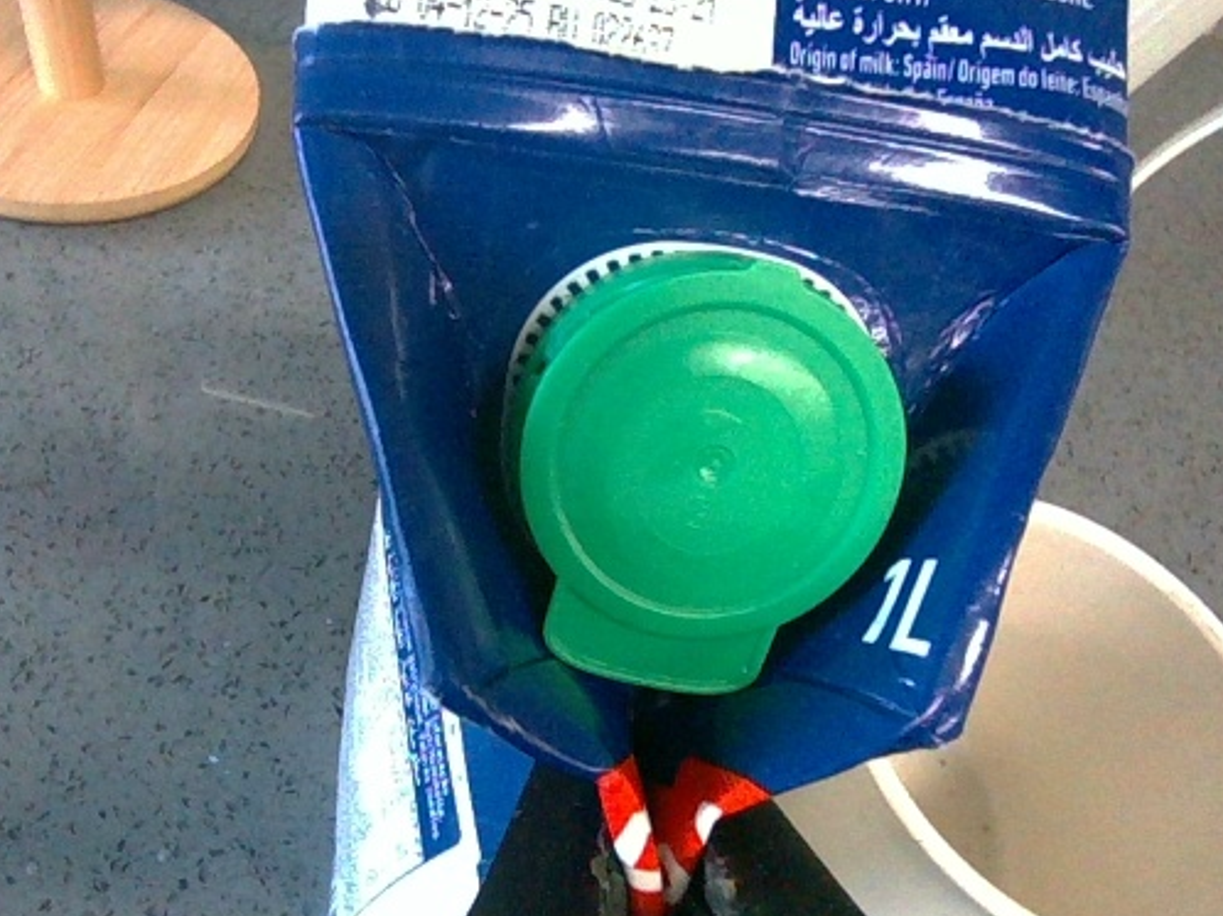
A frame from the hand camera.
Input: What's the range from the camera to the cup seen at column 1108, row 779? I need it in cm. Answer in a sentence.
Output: The camera is separated from the cup seen at column 1108, row 779 by 22.0 centimetres.
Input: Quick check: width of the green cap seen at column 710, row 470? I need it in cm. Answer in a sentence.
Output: The real width of the green cap seen at column 710, row 470 is roughly 3.1 centimetres.
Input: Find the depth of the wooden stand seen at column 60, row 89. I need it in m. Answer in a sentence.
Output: Along the camera's viewing axis, the wooden stand seen at column 60, row 89 is 0.335 metres out.
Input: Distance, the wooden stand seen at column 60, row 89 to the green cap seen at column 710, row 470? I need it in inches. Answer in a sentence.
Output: Taking depth into account, the wooden stand seen at column 60, row 89 and the green cap seen at column 710, row 470 are 13.3 inches apart.
